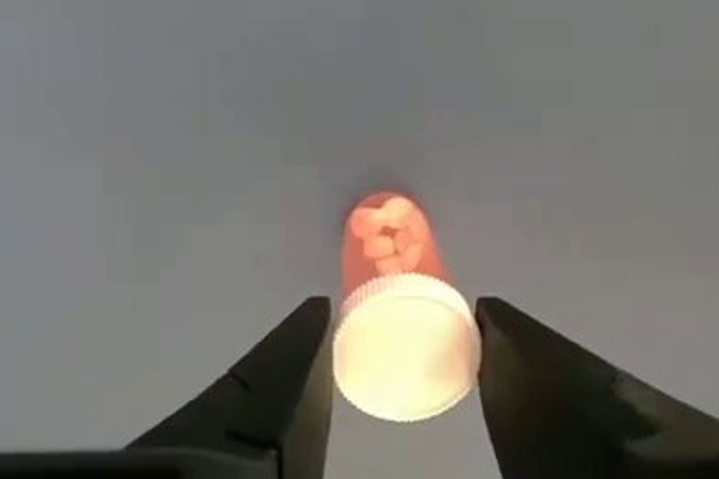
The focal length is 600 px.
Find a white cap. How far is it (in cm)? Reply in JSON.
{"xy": [408, 333], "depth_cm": 9.7}
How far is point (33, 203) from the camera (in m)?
0.162
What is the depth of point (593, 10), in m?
0.137
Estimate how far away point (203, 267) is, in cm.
16.5
